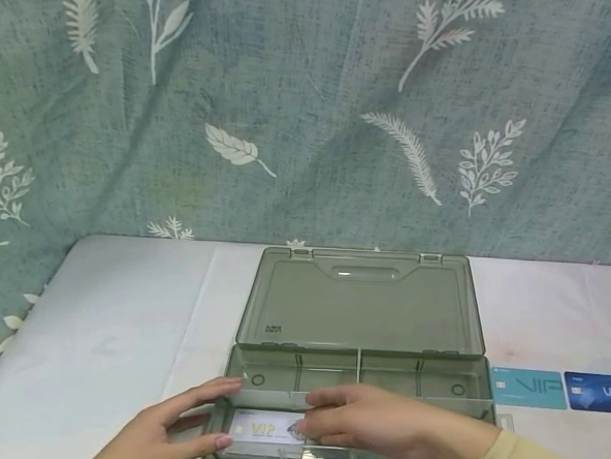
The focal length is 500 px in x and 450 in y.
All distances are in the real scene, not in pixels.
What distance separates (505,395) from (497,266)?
22.7 centimetres

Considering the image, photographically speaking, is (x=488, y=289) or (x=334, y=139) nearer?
(x=334, y=139)

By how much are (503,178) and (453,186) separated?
64 mm

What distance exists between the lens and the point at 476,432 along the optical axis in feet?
1.195

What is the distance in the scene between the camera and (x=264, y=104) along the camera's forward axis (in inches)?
24.04

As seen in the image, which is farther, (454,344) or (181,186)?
(181,186)

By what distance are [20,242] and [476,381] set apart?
1.937 feet

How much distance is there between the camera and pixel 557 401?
0.542m

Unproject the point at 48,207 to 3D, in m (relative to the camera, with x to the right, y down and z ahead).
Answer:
(-0.332, -0.029, 0.701)

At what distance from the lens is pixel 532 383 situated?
22.13 inches

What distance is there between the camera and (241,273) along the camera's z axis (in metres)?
0.730

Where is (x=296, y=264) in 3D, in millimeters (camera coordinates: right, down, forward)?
(-12, 56, 730)

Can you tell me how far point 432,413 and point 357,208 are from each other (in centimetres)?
37.6

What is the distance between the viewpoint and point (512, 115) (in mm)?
573

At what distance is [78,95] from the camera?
0.591m

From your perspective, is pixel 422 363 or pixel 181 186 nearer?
pixel 422 363

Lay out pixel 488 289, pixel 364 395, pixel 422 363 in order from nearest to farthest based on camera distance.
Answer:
pixel 364 395, pixel 422 363, pixel 488 289

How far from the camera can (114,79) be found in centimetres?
59.0

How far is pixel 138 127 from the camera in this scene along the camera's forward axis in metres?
0.628

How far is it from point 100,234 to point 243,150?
0.308 meters

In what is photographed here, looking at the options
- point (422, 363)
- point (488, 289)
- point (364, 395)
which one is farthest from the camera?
point (488, 289)

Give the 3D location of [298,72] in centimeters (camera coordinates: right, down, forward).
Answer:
(-0.5, -19.2, 58.1)

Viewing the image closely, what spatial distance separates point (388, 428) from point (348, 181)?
38.1 cm
